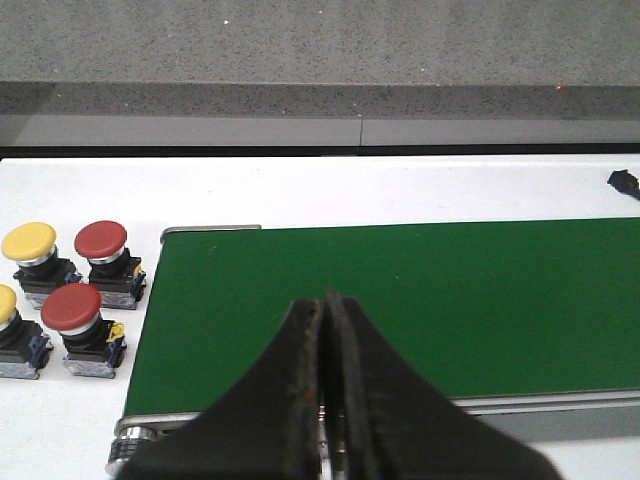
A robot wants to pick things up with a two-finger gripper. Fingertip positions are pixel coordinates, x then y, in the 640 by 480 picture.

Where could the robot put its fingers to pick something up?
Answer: [[39, 352], [125, 308]]

